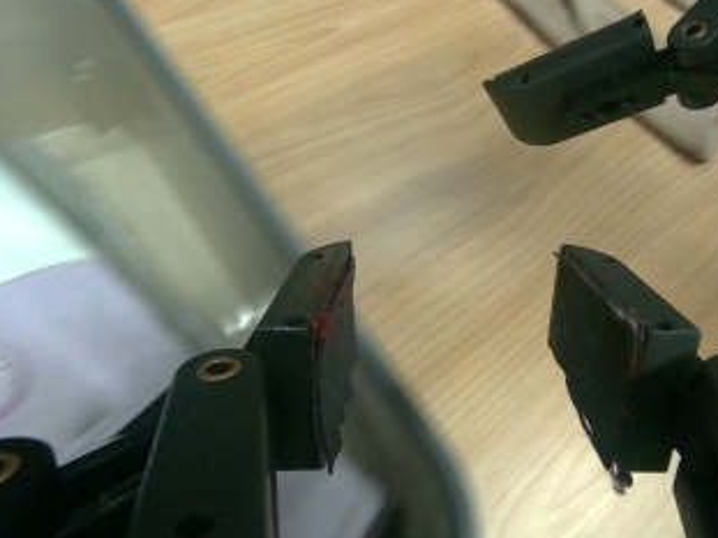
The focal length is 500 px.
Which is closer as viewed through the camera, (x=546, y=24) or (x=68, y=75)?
(x=68, y=75)

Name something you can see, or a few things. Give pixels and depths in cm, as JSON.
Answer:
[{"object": "white glove", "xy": [33, 326], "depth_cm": 15.5}]

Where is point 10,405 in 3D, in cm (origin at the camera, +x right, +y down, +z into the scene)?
(-9.0, 3.6, 13.9)

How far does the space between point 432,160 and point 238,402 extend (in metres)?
0.24

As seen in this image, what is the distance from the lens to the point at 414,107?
0.30 meters

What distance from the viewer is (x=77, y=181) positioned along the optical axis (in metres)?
0.25

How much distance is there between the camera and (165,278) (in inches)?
9.11

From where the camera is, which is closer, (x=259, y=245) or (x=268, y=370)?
(x=268, y=370)

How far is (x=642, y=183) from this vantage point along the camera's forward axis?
11.70 inches

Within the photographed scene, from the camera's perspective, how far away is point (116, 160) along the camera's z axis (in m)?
0.26

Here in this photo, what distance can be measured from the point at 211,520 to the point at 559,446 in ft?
0.68

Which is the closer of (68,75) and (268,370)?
(268,370)

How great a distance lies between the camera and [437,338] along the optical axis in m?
0.24

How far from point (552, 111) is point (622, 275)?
6.5 centimetres

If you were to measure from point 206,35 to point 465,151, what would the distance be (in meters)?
0.17

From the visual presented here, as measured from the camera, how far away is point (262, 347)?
0.248ft

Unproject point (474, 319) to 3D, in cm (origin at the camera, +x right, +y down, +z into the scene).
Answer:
(5.7, 2.5, 24.3)

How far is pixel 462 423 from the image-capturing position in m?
0.22
